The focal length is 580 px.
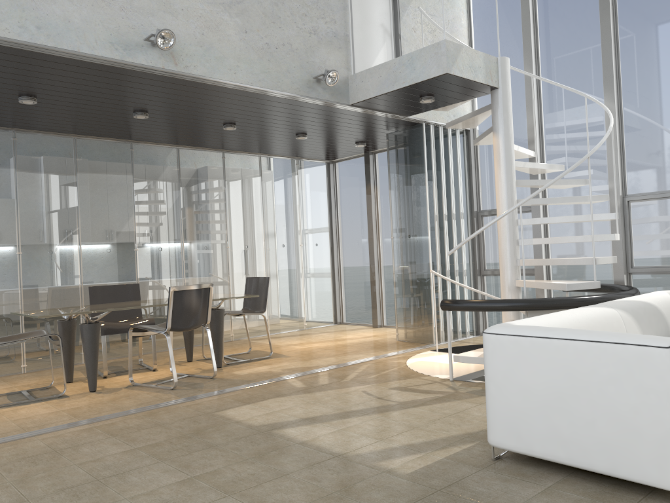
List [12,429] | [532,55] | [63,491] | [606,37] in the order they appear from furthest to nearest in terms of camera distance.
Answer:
[532,55] → [606,37] → [12,429] → [63,491]

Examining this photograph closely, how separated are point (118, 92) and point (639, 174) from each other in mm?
5290

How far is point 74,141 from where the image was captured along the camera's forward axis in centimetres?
689

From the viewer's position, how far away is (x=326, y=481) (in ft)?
9.50

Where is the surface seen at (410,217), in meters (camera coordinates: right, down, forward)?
(0.94, -0.42, 7.19)

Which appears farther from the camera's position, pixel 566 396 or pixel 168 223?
pixel 168 223

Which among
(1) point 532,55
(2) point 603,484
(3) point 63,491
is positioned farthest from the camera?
(1) point 532,55

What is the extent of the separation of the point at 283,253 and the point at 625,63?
5.14m

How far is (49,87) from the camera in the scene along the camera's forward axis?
501 cm

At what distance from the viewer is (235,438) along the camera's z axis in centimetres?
367

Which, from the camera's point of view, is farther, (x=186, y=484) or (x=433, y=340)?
(x=433, y=340)

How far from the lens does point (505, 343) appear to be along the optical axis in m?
2.93

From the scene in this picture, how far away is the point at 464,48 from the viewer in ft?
17.5

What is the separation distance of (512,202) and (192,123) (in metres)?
3.59

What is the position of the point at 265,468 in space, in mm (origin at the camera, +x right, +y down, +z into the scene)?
(-374, 1163, 3111)

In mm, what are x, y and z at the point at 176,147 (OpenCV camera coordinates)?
(-2116, -1392, 7737)

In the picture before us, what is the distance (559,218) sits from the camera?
5611 millimetres

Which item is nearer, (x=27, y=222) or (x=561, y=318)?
(x=561, y=318)

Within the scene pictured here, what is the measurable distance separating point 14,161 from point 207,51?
2.92 m

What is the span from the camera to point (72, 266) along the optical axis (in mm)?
6809

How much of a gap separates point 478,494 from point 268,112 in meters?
4.62

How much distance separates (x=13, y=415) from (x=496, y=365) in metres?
3.75

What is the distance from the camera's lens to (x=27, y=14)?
4014 millimetres
